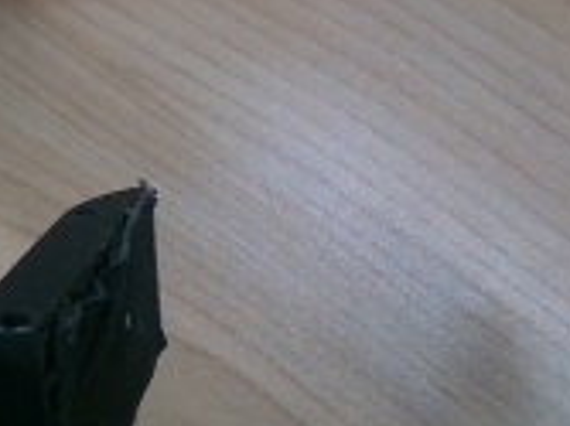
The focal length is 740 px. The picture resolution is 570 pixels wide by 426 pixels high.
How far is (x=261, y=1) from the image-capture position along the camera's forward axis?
6.28 inches

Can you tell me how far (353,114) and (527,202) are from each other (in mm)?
39

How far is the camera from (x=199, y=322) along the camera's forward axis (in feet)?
0.465

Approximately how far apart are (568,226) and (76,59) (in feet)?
0.349

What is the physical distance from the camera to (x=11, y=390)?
0.067 meters

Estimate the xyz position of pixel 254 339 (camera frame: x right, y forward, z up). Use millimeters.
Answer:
(-5, 140, -24)

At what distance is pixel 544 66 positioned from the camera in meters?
0.152

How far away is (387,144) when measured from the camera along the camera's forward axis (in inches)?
5.87

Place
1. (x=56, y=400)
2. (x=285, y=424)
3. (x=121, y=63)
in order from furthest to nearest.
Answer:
(x=121, y=63) > (x=285, y=424) > (x=56, y=400)

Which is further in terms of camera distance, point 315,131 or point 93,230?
point 315,131

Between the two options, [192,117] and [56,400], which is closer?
[56,400]

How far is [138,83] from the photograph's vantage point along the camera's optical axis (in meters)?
0.156

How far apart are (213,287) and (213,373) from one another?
0.62 inches

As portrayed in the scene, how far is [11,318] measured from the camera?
69 mm

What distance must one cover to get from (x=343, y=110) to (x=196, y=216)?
37mm

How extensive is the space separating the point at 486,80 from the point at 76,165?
0.086 metres

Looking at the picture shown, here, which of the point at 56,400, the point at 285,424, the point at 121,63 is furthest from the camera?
the point at 121,63

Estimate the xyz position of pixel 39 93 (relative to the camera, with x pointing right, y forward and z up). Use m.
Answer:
(-0.051, 0.157, 0.025)

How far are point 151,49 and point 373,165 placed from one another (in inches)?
2.09

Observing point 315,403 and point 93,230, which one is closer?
point 93,230

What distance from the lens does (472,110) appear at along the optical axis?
0.492 ft

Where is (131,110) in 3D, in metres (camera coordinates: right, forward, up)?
(-0.031, 0.154, 0.021)

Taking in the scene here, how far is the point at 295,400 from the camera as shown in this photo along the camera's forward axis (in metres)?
0.137
